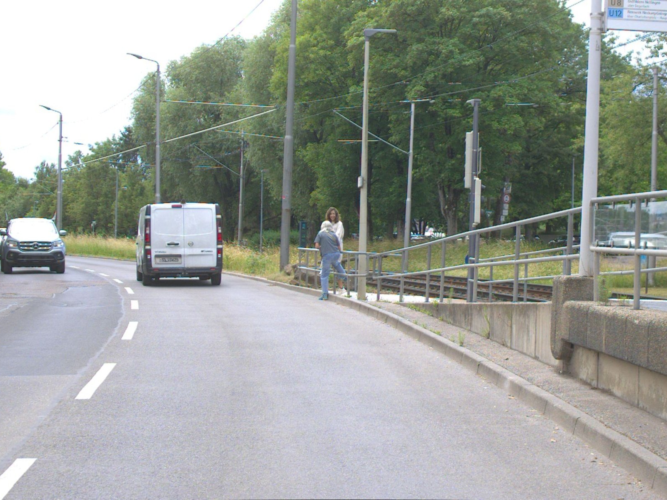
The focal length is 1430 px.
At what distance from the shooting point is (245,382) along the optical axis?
1354 centimetres

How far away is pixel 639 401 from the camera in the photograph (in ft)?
34.7

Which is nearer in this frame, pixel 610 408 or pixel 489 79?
pixel 610 408

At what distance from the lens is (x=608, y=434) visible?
9.63 meters

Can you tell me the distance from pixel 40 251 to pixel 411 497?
126 ft

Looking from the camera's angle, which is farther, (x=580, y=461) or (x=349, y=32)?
(x=349, y=32)

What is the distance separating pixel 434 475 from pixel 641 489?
4.26ft

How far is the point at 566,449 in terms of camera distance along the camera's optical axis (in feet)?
31.8

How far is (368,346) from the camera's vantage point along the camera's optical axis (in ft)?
58.2

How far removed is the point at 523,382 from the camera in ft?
41.2

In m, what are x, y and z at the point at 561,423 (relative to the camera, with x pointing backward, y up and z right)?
(-10.72, -1.30, 1.71)

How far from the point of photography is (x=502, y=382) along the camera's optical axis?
13.2m

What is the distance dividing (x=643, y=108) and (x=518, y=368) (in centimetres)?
3794

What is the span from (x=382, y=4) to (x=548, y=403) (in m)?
68.9

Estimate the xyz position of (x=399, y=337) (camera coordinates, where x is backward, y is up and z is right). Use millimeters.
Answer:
(-19093, -1163, 876)

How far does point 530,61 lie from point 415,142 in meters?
7.12

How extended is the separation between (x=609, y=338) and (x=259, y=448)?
3.04 meters

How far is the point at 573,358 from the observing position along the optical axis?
40.6ft

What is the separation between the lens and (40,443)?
385 inches

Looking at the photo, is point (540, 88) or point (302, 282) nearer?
point (302, 282)

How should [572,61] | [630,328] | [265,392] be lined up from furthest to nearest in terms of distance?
[572,61]
[265,392]
[630,328]

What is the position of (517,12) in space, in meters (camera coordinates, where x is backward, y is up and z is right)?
(-69.27, 11.46, 8.96)

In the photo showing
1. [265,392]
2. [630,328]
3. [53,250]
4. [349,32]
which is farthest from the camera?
[349,32]
